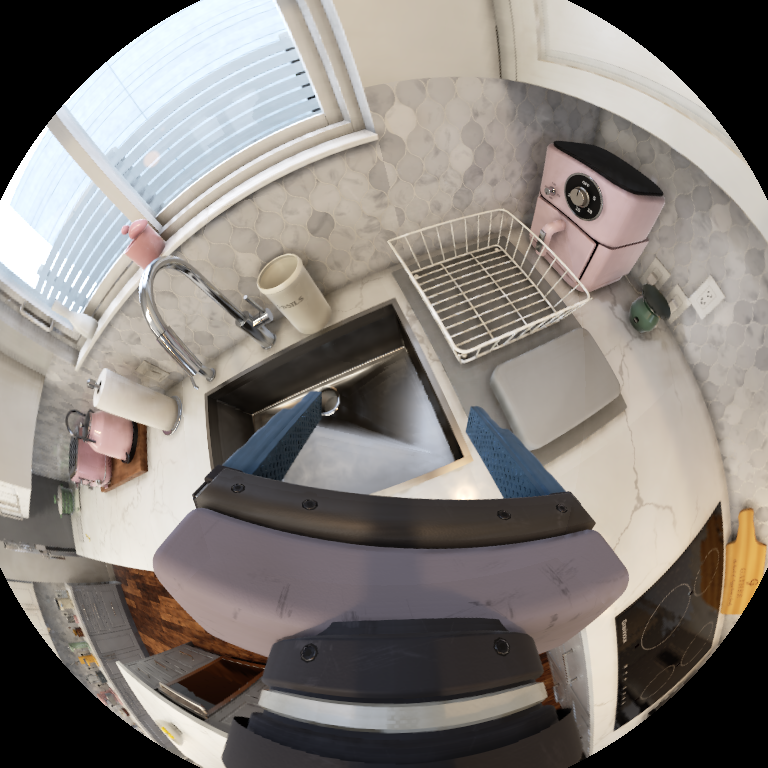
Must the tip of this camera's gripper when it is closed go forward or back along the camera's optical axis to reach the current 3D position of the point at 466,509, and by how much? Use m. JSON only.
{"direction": "back", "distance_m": 0.138}

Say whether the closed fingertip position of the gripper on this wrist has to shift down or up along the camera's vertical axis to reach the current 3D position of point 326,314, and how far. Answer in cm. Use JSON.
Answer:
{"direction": "up", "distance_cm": 19.7}

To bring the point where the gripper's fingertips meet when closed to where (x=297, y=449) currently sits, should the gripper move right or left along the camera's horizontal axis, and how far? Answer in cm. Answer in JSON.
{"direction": "left", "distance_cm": 6.3}

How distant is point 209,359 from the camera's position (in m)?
0.694

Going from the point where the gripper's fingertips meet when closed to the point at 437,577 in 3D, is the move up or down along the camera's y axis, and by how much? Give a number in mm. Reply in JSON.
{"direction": "down", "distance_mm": 19}

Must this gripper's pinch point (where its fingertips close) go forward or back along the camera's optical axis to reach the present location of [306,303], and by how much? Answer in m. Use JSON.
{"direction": "forward", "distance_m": 0.329}

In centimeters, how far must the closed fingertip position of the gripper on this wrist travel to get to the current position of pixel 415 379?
58.0

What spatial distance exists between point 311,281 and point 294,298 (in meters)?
0.061

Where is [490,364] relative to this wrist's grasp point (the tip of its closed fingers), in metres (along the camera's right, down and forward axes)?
(0.212, -0.064, 0.296)

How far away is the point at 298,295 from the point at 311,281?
52 mm

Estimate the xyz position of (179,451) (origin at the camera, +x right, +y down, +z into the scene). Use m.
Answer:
(-0.649, 0.214, 0.613)

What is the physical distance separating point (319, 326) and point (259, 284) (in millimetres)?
187

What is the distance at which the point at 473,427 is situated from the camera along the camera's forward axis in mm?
190

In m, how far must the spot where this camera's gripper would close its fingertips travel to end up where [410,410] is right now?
0.550

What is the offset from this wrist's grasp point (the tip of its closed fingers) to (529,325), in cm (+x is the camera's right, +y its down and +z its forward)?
(24.4, -12.6, 18.4)

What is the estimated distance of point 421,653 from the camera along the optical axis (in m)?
0.023

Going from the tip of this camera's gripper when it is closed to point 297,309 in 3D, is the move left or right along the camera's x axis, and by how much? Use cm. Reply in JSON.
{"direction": "left", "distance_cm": 20.3}

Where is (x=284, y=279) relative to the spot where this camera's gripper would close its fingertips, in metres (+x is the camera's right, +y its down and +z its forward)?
(-0.251, -0.277, 0.348)

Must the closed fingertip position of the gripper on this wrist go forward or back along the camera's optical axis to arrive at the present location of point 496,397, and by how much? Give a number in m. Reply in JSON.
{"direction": "forward", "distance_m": 0.268}

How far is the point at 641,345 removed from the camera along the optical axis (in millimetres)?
430
